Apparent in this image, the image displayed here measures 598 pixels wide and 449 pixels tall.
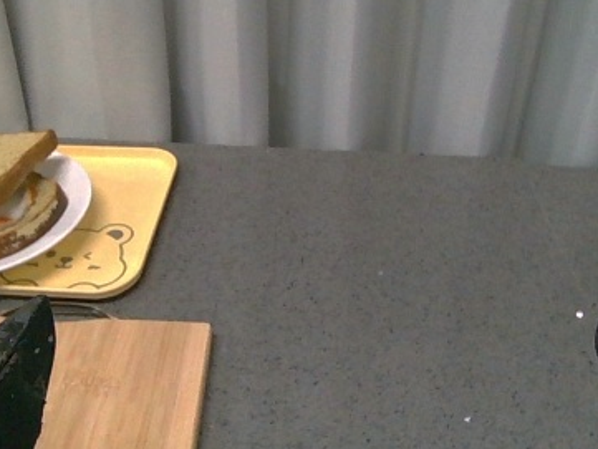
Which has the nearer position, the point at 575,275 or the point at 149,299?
the point at 149,299

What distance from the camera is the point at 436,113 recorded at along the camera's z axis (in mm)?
726

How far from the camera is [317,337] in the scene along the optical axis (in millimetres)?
494

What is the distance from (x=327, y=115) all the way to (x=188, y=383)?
383 millimetres

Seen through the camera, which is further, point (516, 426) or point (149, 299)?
point (149, 299)

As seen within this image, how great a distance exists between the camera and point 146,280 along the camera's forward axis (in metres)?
0.54

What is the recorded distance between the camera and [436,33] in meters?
0.68

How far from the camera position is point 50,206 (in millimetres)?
532

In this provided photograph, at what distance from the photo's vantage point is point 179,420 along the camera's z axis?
1.347 ft

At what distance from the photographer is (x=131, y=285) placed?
20.81 inches

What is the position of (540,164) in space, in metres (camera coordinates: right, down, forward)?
(0.258, -0.065, 0.719)

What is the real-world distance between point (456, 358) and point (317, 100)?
1.138 ft

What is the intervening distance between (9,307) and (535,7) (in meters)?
0.57

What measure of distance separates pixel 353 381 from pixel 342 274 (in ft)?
0.37

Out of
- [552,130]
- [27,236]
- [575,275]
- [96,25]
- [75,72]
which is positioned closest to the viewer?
[27,236]

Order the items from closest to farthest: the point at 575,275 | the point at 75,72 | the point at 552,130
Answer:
the point at 575,275 < the point at 75,72 < the point at 552,130

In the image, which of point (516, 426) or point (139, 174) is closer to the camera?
point (516, 426)

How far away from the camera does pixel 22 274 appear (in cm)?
53.8

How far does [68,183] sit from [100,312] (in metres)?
0.14

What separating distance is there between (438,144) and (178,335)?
0.40 meters

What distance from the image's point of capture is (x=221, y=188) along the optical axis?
26.04 inches

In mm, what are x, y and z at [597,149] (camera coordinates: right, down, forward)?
(322, -82, 730)

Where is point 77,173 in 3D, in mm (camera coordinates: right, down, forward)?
(-202, -46, 586)
